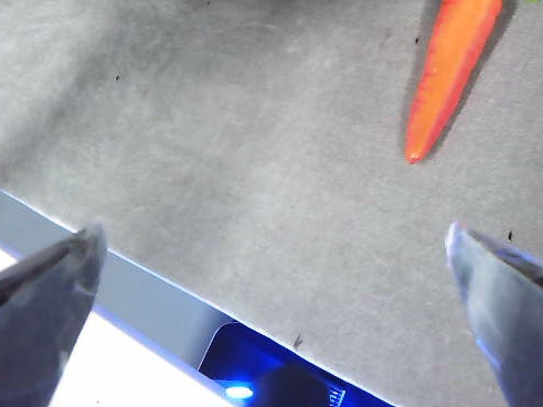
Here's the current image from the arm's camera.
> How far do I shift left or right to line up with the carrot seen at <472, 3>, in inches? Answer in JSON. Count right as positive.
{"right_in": 5.3}
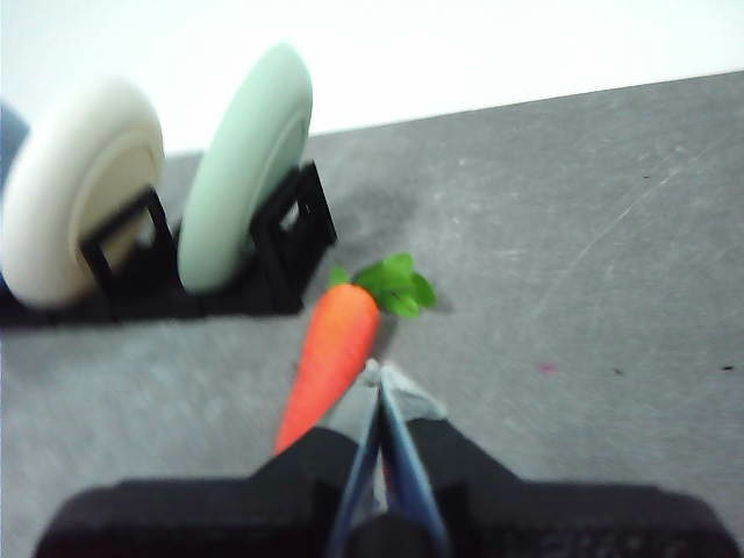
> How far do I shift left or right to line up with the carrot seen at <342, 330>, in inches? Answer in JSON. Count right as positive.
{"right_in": -0.9}
